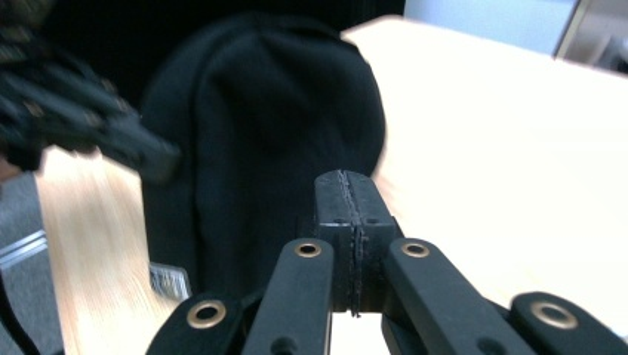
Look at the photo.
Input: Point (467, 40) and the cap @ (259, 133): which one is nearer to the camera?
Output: The cap @ (259, 133)
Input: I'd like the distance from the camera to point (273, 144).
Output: 8 in
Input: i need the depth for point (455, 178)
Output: 11 in
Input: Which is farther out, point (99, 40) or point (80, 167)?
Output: Point (99, 40)
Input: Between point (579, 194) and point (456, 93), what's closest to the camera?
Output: Point (579, 194)
